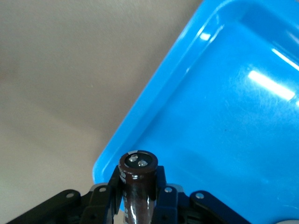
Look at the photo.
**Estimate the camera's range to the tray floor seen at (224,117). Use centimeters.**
About 19.0 centimeters from the camera.

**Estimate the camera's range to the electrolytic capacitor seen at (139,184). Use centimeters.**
About 12.9 centimeters from the camera.

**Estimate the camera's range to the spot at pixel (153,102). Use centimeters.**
About 17.3 centimeters from the camera.

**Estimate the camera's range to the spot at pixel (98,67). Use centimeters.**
About 20.9 centimeters from the camera.

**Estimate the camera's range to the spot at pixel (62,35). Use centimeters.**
About 20.8 centimeters from the camera.

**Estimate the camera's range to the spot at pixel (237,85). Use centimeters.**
About 17.8 centimeters from the camera.

